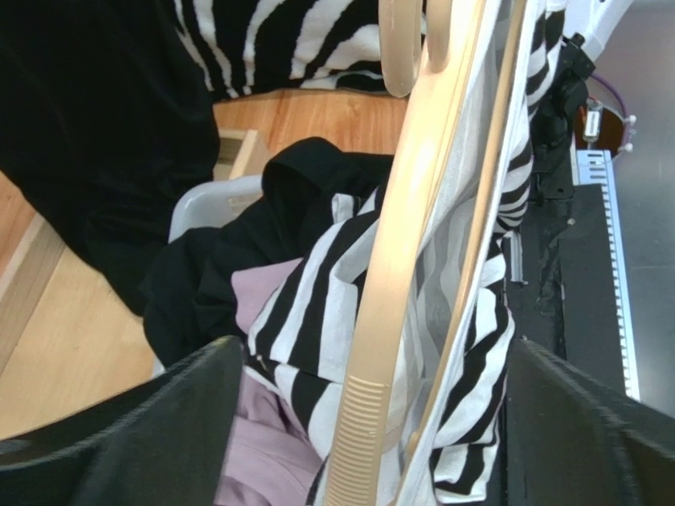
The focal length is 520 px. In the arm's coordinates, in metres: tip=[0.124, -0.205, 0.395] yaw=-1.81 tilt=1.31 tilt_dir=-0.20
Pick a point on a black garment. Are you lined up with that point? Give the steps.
Black garment: at (312, 171)
Spot straight below the gripper: (376, 356)
Gap right in the image ~ -0.082 m
Gap up in the image ~ 0.219 m
Image right, in the arm's axes = (cos(yaw), sin(yaw)) = (cos(-1.81), sin(-1.81)) = (-0.237, -0.972)
Image up, in the arm's axes = (-sin(yaw), cos(yaw)) = (0.972, -0.237)
Move = gap right * image right + gap up * image up = -0.082 * (-0.237, -0.972) + 0.219 * (0.972, -0.237) = (0.232, 0.028) m
Goal = tip + move = (0.124, -0.205) + (0.232, 0.028) = (0.356, -0.177) m
Distance to move = sqrt(0.232**2 + 0.028**2) = 0.234 m
Lined up (within 0.02 m)? 0.234 >= 0.02, so no
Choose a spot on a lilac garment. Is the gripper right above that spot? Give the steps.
Lilac garment: at (272, 463)
Spot straight below the gripper: (376, 356)
Gap right in the image ~ -0.105 m
Gap up in the image ~ -0.003 m
Image right, in the arm's axes = (cos(yaw), sin(yaw)) = (cos(-1.81), sin(-1.81)) = (-0.237, -0.972)
Image up, in the arm's axes = (-sin(yaw), cos(yaw)) = (0.972, -0.237)
Move = gap right * image right + gap up * image up = -0.105 * (-0.237, -0.972) + (-0.003) * (0.972, -0.237) = (0.022, 0.103) m
Goal = tip + move = (0.124, -0.205) + (0.022, 0.103) = (0.146, -0.102) m
Distance to move = sqrt(0.022**2 + 0.103**2) = 0.105 m
Lined up (within 0.02 m)? 0.105 >= 0.02, so no
